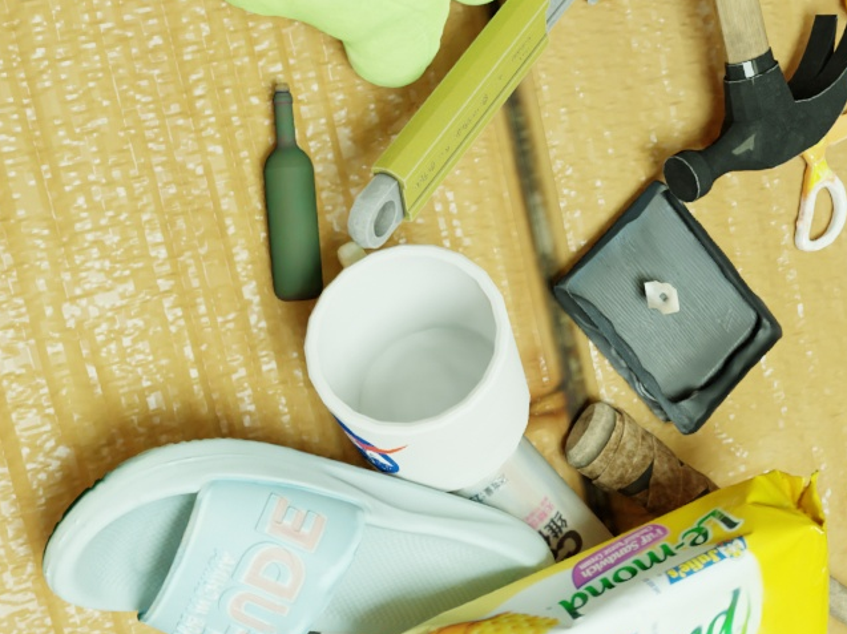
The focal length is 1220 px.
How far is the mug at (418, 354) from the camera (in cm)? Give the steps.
Endpoints: (426, 244), (427, 486)
Physical span ≈ 11.5 cm
Span in pixels = sqrt((427 - 426)^2 + (486 - 244)^2) = 242 px
Depth = focal length * physical span / span in pixels = 1220 * 11.5 / 242 = 58.0 cm
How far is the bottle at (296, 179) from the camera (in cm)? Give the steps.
Endpoints: (281, 84), (299, 301)
Physical span ≈ 10.7 cm
Span in pixels = sqrt((299 - 281)^2 + (301 - 84)^2) = 218 px
Depth = focal length * physical span / span in pixels = 1220 * 10.7 / 218 = 59.9 cm
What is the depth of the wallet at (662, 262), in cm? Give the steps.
Endpoints: (604, 233), (737, 384)
Physical span ≈ 11.1 cm
Span in pixels = sqrt((737 - 604)^2 + (384 - 233)^2) = 201 px
Depth = focal length * physical span / span in pixels = 1220 * 11.1 / 201 = 67.4 cm
